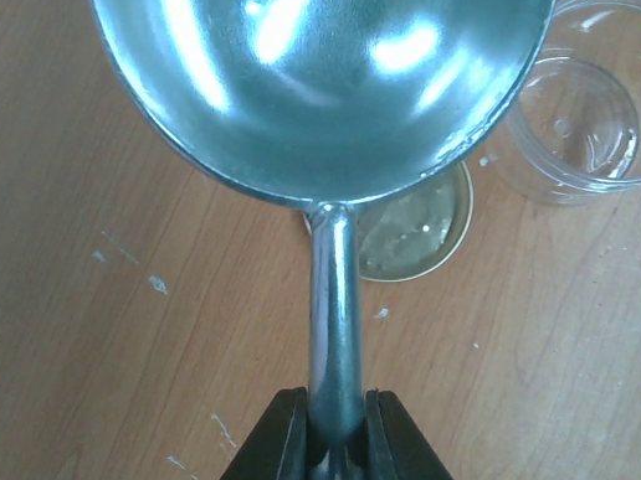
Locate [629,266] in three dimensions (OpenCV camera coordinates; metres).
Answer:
(0.155, 0.013, 0.238)

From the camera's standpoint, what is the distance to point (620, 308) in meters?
0.236

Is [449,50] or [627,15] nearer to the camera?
[449,50]

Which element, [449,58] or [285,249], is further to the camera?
[285,249]

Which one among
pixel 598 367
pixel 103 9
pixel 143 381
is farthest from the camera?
pixel 143 381

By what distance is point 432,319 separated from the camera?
247 millimetres

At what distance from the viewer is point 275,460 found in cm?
6.4

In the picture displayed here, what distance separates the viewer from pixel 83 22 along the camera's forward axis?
0.288 meters

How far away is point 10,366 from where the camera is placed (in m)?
0.272

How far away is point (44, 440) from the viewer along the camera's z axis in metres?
0.266

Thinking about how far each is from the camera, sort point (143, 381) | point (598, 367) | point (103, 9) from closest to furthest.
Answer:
point (103, 9), point (598, 367), point (143, 381)

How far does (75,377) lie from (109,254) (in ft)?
0.229

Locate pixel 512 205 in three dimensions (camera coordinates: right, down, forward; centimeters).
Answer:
(9.9, -1.8, 24.8)

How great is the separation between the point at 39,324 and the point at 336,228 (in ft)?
0.806

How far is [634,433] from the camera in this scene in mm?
229

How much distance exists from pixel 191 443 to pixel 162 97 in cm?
20.1

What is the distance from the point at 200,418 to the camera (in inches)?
10.10

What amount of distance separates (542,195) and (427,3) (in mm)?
152

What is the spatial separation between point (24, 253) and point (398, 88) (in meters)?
0.246

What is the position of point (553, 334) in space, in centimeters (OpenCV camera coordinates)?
(11.7, 4.7, 23.9)

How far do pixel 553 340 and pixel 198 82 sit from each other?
0.682 feet

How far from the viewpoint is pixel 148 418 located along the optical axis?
260mm

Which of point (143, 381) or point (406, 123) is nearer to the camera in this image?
point (406, 123)
